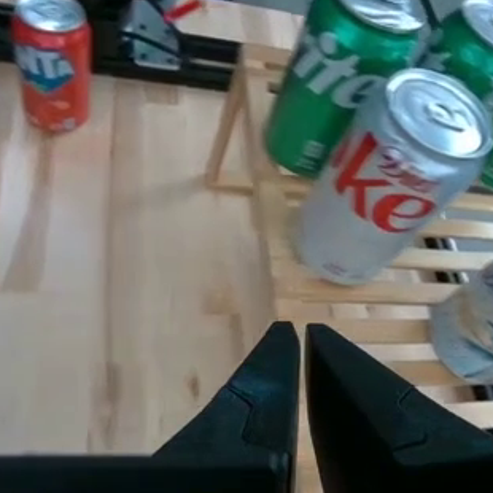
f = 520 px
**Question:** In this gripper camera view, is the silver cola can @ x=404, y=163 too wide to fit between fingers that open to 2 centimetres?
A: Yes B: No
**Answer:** A

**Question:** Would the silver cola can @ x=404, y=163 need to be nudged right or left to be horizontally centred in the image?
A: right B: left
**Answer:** B

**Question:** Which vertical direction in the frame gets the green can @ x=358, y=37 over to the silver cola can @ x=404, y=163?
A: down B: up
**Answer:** A

